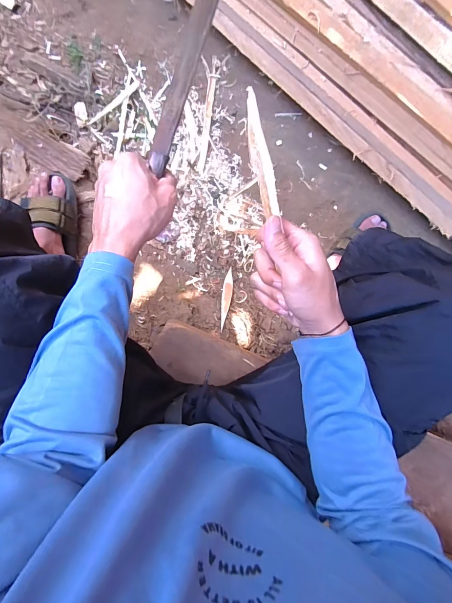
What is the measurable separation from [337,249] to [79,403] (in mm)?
624

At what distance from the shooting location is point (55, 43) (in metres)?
0.802

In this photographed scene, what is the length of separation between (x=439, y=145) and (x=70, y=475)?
28.12 inches

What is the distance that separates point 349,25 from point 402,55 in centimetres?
10.2

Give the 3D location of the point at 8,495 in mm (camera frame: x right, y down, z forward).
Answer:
(-153, 136, 224)

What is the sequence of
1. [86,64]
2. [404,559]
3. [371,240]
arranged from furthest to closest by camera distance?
[86,64]
[371,240]
[404,559]

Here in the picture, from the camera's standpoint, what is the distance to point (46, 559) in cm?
18.3

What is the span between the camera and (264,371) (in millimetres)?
518

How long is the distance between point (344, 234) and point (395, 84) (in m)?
0.314

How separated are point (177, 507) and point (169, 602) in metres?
0.081

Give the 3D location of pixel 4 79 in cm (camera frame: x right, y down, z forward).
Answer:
(-54.0, -54.0, 77.5)

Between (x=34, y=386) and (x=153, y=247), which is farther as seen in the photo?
(x=153, y=247)

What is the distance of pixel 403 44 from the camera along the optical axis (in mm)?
509

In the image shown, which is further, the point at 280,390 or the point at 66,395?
the point at 280,390

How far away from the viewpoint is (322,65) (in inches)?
22.58

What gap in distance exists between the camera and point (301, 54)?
0.581m

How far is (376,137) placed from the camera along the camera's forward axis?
1.965 feet

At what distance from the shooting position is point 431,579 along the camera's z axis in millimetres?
260

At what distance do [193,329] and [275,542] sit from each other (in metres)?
0.428

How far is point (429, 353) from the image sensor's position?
34.1 centimetres

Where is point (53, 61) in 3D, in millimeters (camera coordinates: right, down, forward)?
(-435, -604, 800)

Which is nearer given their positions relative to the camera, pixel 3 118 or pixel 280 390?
pixel 280 390

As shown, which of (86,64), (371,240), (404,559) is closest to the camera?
(404,559)
